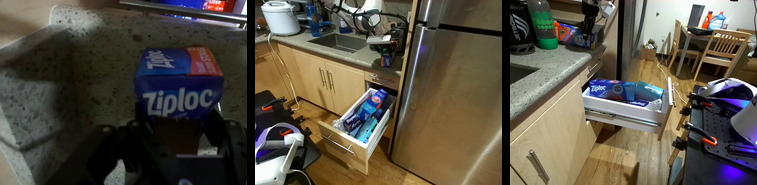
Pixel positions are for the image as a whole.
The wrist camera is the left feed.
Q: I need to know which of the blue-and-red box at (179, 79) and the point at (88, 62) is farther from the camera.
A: The point at (88, 62)
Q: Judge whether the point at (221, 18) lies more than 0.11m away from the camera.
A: Yes
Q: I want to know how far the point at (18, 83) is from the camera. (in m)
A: 0.150m
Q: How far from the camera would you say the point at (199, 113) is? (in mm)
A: 129mm
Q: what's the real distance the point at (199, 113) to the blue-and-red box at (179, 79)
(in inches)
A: 1.1in
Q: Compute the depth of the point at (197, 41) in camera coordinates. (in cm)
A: 17.7cm
